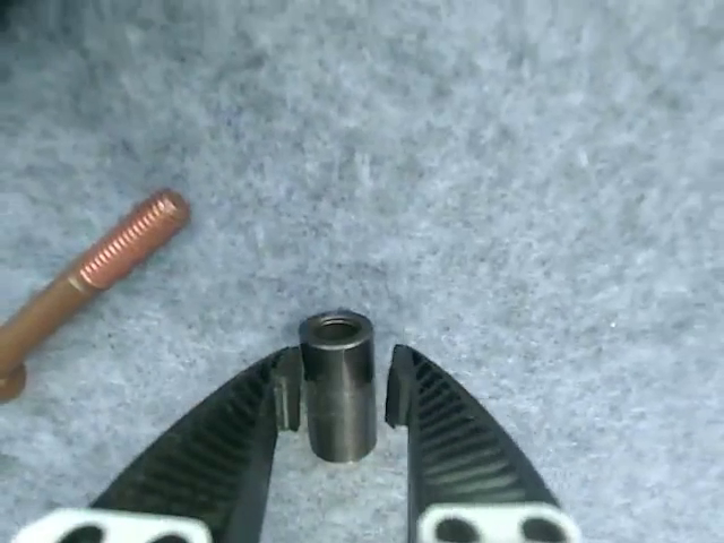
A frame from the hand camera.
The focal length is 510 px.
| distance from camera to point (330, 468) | 5.7 inches |
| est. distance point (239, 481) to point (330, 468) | 2.6 inches |
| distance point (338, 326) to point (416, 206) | 1.3 inches |
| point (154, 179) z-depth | 4.5 inches |
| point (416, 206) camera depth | 4.6 inches |
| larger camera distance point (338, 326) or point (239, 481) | point (338, 326) |
